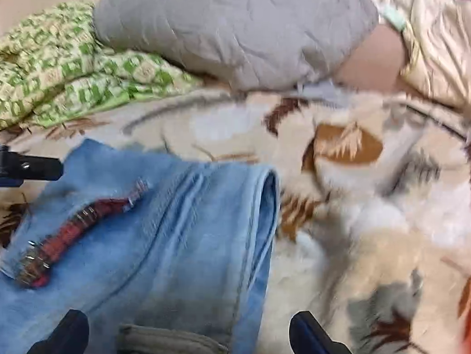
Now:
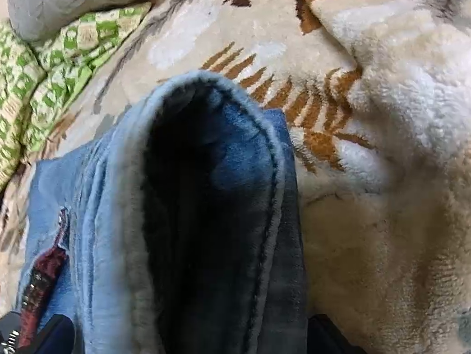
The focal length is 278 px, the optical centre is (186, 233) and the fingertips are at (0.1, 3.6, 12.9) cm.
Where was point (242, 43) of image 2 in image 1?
[262, 158]
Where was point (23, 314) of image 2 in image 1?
[69, 225]
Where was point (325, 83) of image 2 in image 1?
[303, 200]
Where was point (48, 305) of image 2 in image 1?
[91, 230]
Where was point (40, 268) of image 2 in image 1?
[97, 205]
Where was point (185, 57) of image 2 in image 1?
[219, 142]
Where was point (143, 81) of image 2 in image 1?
[181, 138]
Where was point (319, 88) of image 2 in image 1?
[298, 201]
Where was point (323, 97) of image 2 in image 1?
[298, 206]
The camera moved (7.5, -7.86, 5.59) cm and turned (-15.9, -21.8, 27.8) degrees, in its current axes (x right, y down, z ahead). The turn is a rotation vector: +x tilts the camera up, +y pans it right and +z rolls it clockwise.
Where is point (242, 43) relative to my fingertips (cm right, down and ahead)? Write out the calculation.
Match in image 1: (262, 158)
Lens distortion: too large to triangulate
Depth ≈ 16.9 cm
Right of the camera ≈ 4.2 cm
Down from the camera ≈ -14.2 cm
Offset = (right, down, depth) − fingertips = (4.2, -14.2, 16.9) − (0.1, 3.6, 12.9) = (4.1, -17.8, 4.0) cm
Would closing now pinch that exact spot? no
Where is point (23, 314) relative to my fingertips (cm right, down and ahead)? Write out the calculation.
Match in image 1: (69, 225)
Lens distortion: too large to triangulate
Depth ≈ 13.8 cm
Right of the camera ≈ -9.6 cm
Down from the camera ≈ 4.7 cm
Offset = (right, down, depth) − fingertips = (-9.6, 4.7, 13.8) − (0.1, 3.6, 12.9) = (-9.7, 1.1, 0.9) cm
Would closing now pinch that exact spot? no
